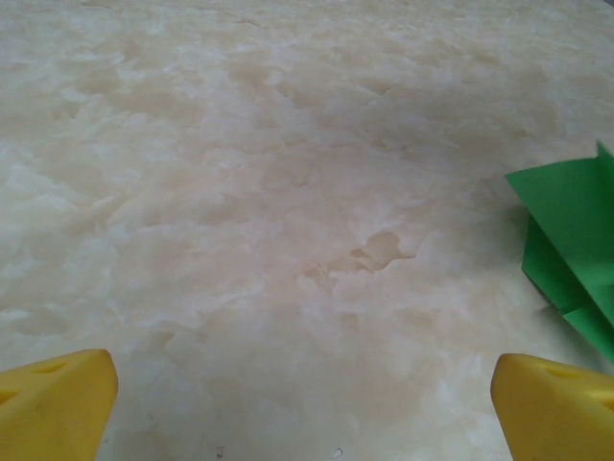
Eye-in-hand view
What forward advance puts the fingertips level with the green sheet located at 568,196, in cm? Answer in JSON.
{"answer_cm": 16.5}
The gripper must shift which way to line up with the green sheet located at 568,196, left or right? Answer in JSON.
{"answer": "right"}
